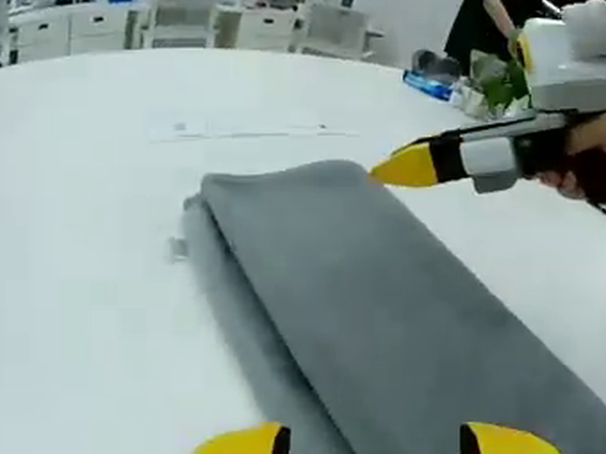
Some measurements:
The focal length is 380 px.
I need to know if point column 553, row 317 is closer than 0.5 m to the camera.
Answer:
Yes.
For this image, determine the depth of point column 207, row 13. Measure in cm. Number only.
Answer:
227.7
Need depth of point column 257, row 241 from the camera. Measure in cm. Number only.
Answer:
27.7
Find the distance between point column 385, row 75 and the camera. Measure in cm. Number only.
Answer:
102.6
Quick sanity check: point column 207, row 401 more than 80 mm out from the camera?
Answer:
Yes.
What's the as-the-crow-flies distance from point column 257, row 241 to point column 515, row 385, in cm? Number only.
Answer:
20.5
